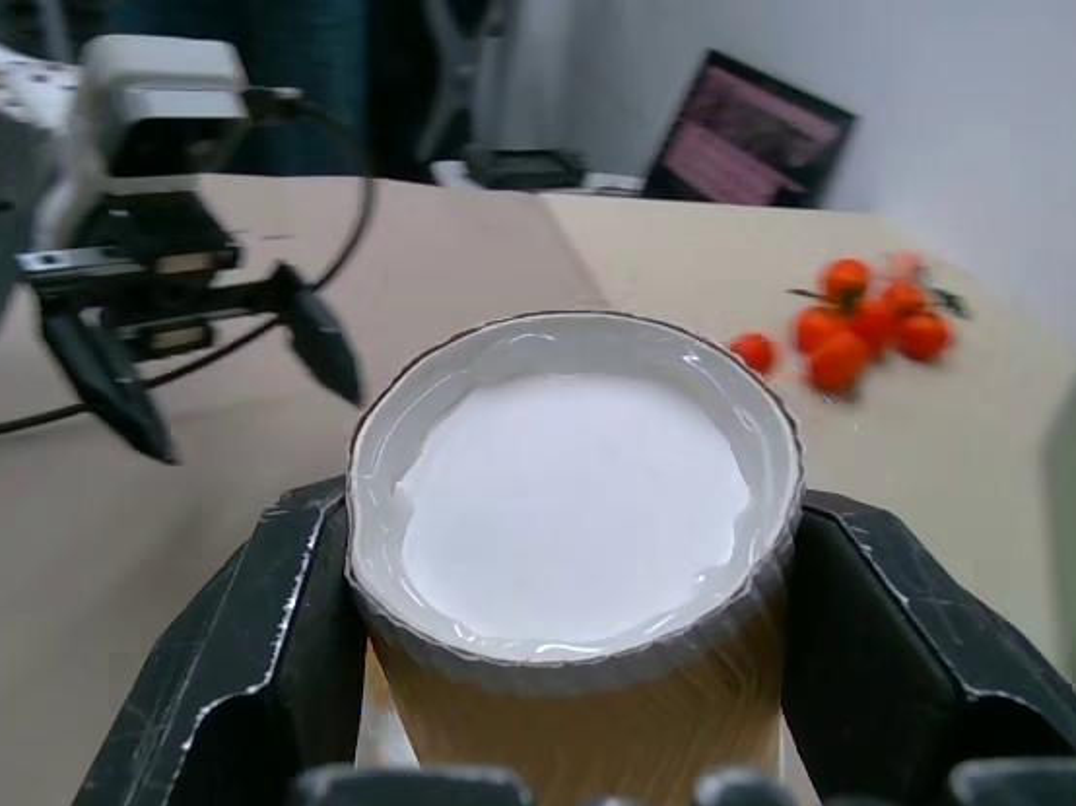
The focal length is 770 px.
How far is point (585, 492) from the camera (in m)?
0.09
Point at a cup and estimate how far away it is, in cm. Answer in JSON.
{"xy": [575, 484], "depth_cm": 9.1}
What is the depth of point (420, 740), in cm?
8.9
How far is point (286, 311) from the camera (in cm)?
31.9
